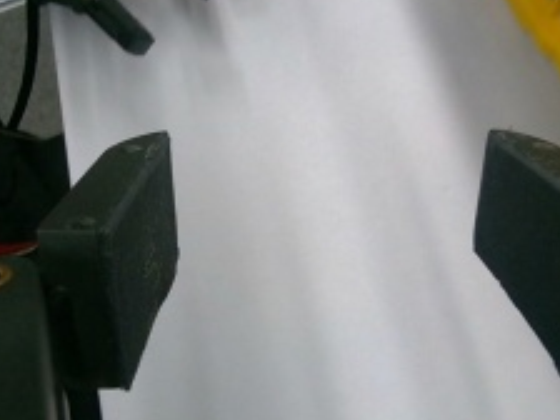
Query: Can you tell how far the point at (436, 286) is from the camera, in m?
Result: about 0.326 m
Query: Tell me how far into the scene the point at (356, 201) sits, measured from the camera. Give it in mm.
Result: about 351 mm
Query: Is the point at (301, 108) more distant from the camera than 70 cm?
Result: no
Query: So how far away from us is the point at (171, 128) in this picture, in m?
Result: about 0.393 m
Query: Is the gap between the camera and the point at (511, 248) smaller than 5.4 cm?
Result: no
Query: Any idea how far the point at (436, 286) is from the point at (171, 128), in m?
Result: about 0.212 m
